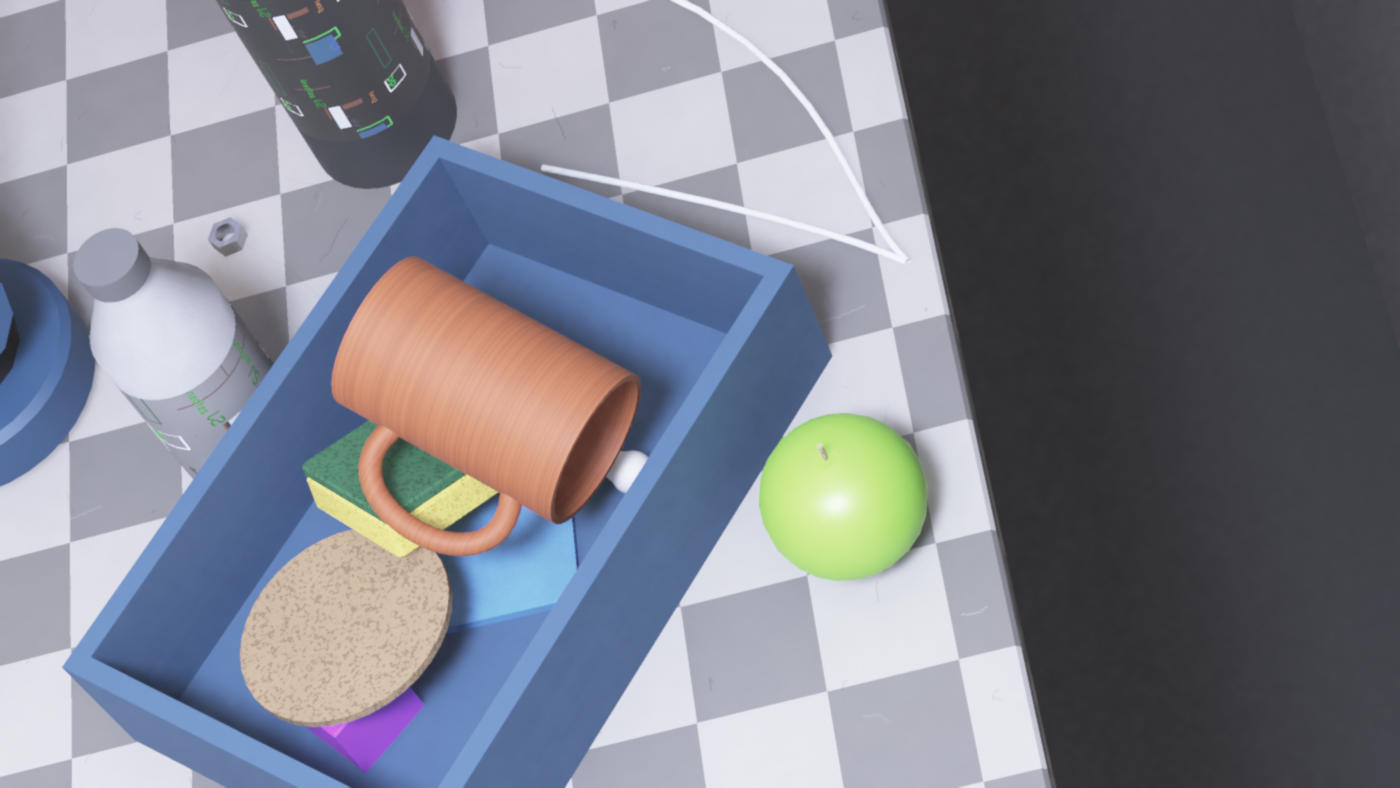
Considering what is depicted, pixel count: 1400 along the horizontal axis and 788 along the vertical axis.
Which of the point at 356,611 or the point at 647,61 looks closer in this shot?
the point at 356,611

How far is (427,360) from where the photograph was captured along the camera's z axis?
1243mm

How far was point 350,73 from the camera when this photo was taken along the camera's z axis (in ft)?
4.588

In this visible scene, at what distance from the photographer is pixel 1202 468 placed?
2043 mm

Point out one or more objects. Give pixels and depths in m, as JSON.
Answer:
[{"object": "bottle", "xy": [169, 343], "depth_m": 1.287}]

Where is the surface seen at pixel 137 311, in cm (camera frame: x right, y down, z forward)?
(-24.3, -3.6, 127.8)

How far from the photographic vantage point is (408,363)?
124.5 cm

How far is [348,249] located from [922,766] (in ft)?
1.364

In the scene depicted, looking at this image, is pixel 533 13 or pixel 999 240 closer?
pixel 533 13

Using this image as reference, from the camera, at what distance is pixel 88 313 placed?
147.8 centimetres

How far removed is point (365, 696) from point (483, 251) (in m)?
0.265

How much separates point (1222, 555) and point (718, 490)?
0.792m

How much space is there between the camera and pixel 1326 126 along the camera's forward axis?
2.163 m

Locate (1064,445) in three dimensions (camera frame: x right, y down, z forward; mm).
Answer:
(256, 36, 2082)

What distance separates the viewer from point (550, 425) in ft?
4.029

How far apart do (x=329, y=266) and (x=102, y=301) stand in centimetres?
19.5

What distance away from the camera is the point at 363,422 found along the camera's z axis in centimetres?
139.0

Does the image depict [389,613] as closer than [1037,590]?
Yes
